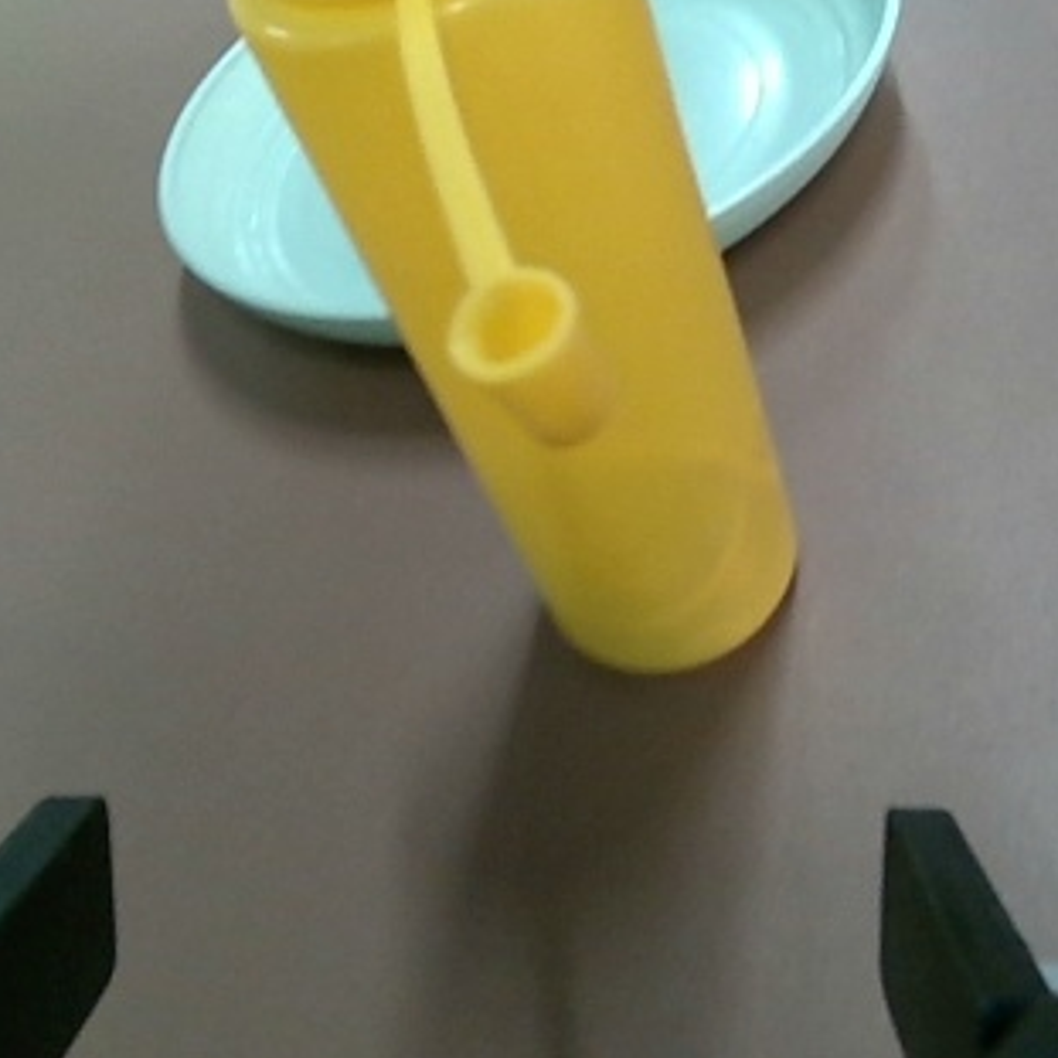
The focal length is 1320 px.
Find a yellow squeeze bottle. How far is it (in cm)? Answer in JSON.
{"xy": [440, 1], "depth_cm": 13.4}
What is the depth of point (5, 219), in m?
0.410
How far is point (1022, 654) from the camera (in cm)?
21.4
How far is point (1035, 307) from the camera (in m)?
0.267
